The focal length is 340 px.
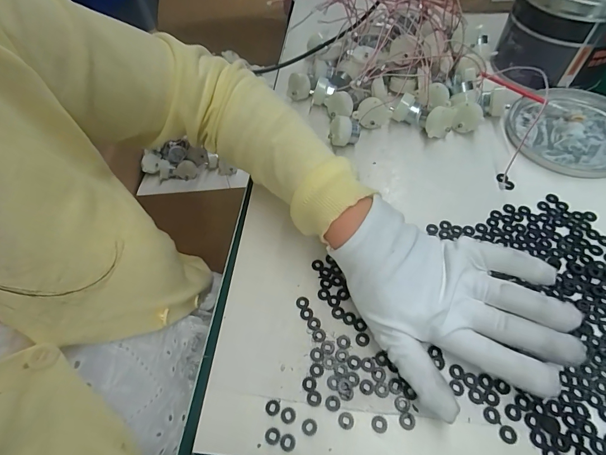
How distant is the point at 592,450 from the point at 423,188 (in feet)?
0.757

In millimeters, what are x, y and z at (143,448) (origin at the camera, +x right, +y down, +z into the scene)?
(-101, 141, 216)

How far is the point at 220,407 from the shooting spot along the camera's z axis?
0.247 meters

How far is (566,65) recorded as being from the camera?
386mm

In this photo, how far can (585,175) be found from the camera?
341 millimetres

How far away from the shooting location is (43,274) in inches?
6.89

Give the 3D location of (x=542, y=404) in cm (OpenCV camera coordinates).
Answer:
(16.6, 12.3, 23.6)

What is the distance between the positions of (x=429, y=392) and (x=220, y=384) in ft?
0.492

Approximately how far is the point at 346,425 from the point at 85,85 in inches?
11.55

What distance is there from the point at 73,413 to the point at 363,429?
0.177 m

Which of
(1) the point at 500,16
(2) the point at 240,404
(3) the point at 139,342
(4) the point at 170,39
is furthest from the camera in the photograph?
(1) the point at 500,16

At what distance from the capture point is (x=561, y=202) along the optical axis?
326 mm

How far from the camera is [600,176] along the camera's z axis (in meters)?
0.337

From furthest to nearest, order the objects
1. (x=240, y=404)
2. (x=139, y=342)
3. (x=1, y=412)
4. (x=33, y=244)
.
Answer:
(x=240, y=404), (x=139, y=342), (x=33, y=244), (x=1, y=412)

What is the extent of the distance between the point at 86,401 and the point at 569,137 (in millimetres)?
489

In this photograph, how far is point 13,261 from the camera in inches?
6.54

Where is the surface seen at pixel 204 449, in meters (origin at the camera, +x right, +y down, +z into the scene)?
(-0.068, 0.153, 0.235)

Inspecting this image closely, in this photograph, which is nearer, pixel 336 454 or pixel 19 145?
pixel 19 145

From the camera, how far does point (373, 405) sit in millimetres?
243

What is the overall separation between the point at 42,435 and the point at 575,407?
1.056 feet

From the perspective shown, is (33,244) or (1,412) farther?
(33,244)

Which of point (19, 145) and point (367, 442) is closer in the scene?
point (19, 145)

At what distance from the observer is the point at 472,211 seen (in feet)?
1.064
